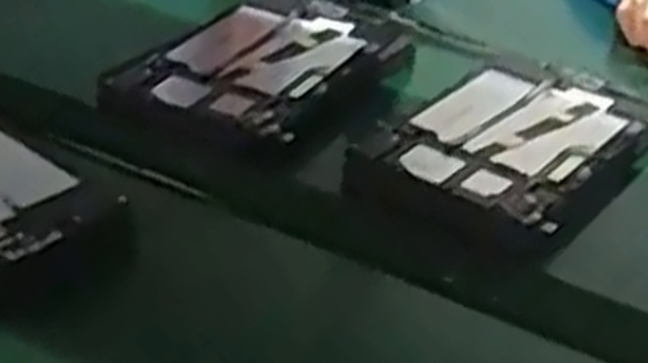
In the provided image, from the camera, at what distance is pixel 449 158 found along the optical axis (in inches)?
31.15

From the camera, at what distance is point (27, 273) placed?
65.6cm

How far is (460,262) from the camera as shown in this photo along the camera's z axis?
0.744 meters

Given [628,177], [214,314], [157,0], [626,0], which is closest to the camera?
[214,314]

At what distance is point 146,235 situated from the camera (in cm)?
71.8

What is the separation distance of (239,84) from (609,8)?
0.413m

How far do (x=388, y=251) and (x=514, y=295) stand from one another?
0.095 m

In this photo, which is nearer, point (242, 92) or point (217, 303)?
point (217, 303)

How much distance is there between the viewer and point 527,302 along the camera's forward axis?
71.2cm

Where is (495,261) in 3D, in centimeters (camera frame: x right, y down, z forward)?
(11.6, 5.4, 74.2)

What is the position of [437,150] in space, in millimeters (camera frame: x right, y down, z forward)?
(83, -23, 800)

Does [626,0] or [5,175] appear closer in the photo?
[5,175]

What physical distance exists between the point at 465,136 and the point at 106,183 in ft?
0.890

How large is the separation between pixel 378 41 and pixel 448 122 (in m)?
0.149

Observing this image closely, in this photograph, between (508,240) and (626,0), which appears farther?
(626,0)

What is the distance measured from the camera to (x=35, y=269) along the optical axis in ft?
2.165

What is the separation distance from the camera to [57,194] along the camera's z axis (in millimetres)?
728

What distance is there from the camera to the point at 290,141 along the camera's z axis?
32.61 inches

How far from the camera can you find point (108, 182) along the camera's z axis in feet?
2.409

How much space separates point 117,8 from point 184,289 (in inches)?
26.20

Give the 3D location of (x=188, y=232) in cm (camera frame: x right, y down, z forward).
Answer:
(-8.9, 3.4, 72.8)

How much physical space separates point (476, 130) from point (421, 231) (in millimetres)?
114

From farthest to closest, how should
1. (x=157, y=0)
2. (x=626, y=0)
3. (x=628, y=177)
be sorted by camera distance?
(x=157, y=0) → (x=626, y=0) → (x=628, y=177)
